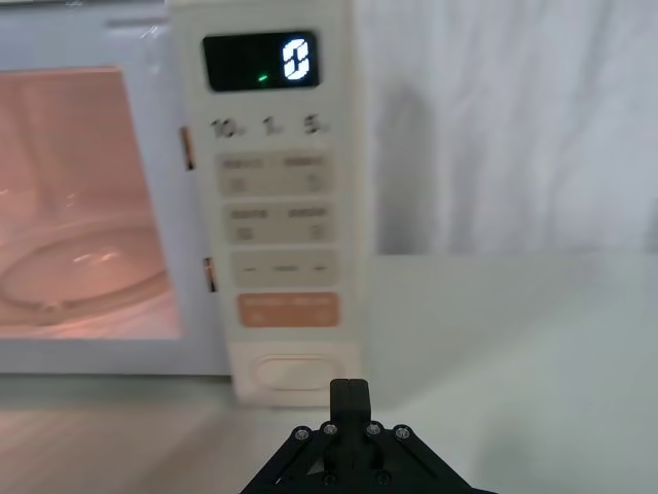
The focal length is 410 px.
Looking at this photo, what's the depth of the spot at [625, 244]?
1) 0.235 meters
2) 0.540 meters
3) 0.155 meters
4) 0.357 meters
2)
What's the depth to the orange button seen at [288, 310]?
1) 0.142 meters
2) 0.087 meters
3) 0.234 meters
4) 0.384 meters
3)
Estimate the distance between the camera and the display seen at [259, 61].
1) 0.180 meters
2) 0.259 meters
1)
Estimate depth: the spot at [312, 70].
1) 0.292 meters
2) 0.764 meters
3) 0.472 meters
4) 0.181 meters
4)
